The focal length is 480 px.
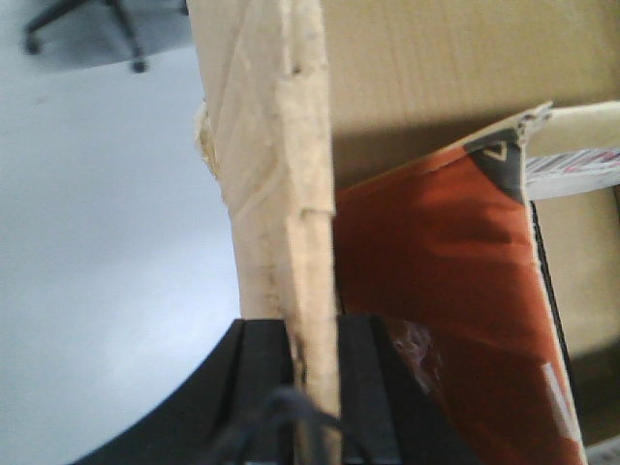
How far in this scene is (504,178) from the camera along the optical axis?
16.6cm

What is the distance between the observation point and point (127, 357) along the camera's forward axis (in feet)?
3.316

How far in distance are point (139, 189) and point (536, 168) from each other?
966mm

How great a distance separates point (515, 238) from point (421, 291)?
0.074 m

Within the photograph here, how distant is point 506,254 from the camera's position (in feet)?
0.561

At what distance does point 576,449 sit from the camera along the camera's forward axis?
16.7 centimetres

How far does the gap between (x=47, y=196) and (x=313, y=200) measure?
108.9 centimetres

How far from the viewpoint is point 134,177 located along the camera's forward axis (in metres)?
1.064

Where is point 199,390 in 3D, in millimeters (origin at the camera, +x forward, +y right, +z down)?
(82, -17, 31)

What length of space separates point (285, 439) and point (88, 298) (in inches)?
40.87

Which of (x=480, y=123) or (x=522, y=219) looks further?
(x=480, y=123)

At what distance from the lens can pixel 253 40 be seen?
111 mm

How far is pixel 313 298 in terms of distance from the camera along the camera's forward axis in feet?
0.312

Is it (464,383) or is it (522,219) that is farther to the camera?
(464,383)

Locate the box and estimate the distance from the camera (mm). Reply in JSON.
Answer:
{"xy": [436, 292], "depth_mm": 219}

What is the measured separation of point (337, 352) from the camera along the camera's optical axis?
9.4 cm

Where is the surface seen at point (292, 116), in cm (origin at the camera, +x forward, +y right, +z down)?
(9.3, -0.1, -1.8)
